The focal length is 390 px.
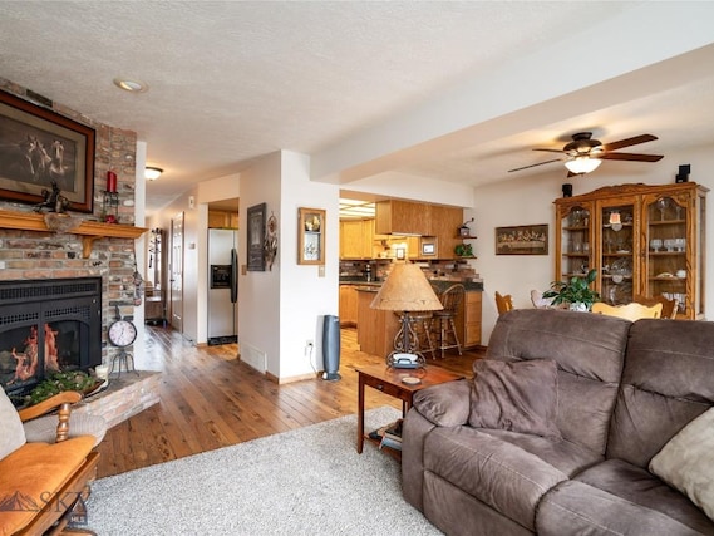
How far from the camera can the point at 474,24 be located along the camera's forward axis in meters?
1.92

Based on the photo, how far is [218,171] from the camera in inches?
192

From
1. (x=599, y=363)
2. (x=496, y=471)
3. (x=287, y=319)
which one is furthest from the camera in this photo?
(x=287, y=319)

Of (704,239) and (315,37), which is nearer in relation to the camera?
(315,37)

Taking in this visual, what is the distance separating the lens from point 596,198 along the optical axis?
178 inches

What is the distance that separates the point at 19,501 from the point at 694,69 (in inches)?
128

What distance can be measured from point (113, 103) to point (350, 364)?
11.8 ft

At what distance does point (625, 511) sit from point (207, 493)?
1.89m

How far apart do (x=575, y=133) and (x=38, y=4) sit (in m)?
3.87

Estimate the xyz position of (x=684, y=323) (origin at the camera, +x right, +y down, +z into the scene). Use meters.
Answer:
(1.49, 0.25, 1.82)

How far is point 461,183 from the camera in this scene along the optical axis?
19.1ft

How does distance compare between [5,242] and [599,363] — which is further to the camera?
[5,242]

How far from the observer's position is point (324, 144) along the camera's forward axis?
12.4 ft

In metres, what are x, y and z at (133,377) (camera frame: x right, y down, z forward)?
(-1.91, 0.93, 3.21)

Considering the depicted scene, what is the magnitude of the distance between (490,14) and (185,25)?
1495mm

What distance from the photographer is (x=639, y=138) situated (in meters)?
3.02

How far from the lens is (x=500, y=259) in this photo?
582 cm

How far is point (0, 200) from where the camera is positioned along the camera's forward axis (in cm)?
251

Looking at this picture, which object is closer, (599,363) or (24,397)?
(599,363)

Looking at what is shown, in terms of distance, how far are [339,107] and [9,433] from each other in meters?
2.67

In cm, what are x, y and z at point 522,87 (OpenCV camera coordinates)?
(94, -103, 223)

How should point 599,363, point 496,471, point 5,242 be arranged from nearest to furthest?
point 496,471, point 599,363, point 5,242

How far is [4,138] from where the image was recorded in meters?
2.48
